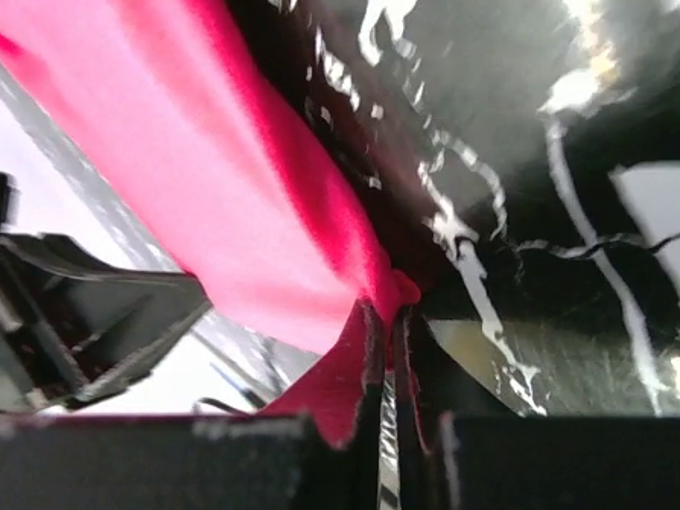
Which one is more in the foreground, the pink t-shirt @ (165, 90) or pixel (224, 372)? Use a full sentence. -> Of the pink t-shirt @ (165, 90) and pixel (224, 372), the one in front from the camera's view is the pink t-shirt @ (165, 90).
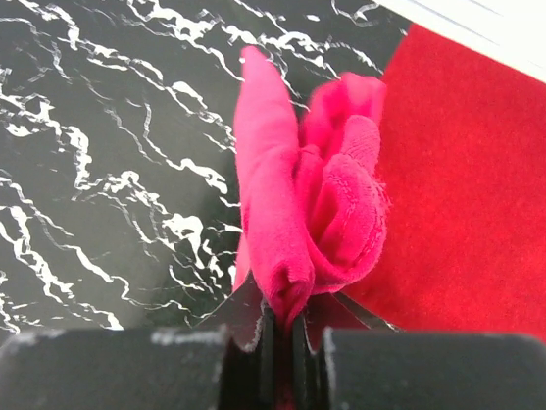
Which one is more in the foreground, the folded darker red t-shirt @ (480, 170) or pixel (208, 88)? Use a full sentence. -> Of the folded darker red t-shirt @ (480, 170) and pixel (208, 88), the one in front from the camera's view is the folded darker red t-shirt @ (480, 170).
